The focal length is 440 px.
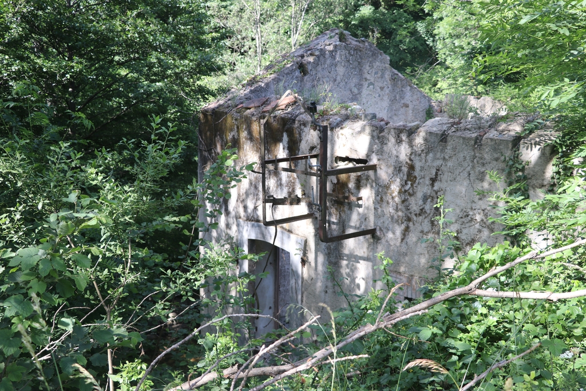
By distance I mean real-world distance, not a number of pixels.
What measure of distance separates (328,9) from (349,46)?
1028 cm

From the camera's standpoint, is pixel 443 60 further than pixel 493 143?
Yes

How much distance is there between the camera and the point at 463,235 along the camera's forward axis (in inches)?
131

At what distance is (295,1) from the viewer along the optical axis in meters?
15.6

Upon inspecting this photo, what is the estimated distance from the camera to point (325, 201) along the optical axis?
3873 mm

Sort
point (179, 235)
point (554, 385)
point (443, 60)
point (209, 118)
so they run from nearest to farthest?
1. point (554, 385)
2. point (209, 118)
3. point (179, 235)
4. point (443, 60)

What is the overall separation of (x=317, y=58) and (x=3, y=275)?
17.6 feet

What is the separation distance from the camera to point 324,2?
16.1 m

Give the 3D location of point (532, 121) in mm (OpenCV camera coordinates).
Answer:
(1710, -531, 3123)

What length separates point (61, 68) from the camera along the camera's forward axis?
22.0 ft

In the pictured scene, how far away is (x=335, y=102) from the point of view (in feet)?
16.8

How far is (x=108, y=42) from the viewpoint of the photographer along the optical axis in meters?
7.47

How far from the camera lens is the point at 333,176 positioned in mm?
4250

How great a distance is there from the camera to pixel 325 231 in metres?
3.90

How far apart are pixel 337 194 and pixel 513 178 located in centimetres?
162

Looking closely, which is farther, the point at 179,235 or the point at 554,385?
the point at 179,235

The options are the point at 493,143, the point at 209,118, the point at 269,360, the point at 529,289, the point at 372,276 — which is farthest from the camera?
the point at 209,118

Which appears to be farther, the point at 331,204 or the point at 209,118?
the point at 209,118

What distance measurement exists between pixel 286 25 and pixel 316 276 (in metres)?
13.3

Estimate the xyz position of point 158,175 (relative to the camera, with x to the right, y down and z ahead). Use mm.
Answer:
(-1134, -169, 3695)

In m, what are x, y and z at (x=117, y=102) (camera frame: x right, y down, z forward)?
(-3.15, -1.67, 7.84)

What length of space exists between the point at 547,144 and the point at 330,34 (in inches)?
190

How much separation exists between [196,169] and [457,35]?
9.45 m
